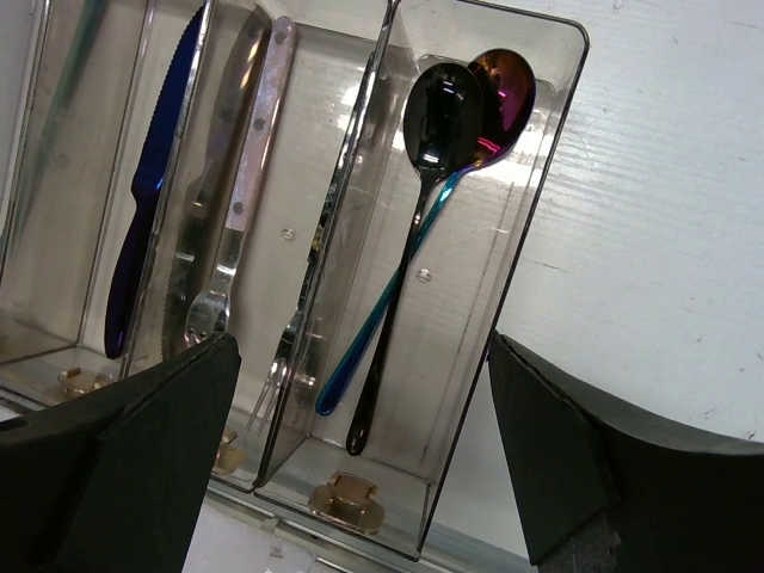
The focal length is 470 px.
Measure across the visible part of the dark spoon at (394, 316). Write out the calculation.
Physical size ≈ 20.7 cm
Endpoints: (360, 453), (457, 65)
Size in pixels = √((457 - 360)² + (453 - 65)²) = 400 px
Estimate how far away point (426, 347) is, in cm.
25.5
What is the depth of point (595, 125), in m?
0.230
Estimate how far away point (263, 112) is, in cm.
25.0
